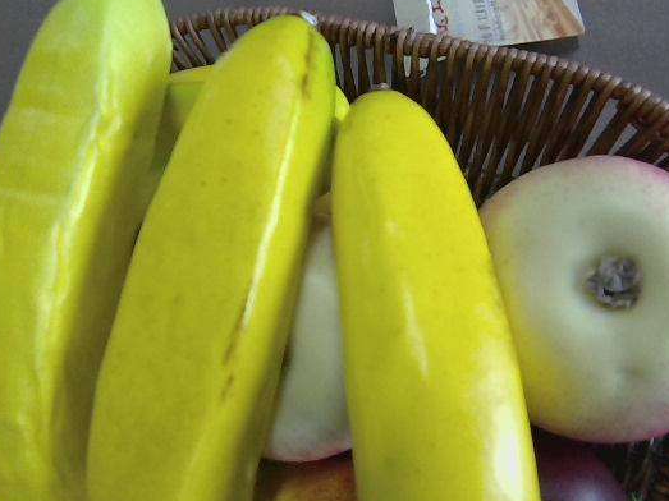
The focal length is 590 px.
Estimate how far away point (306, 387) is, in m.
0.16
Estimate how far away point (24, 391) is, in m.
0.15
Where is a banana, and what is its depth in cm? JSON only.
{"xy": [441, 432], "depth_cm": 11.7}
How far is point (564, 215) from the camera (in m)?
0.15
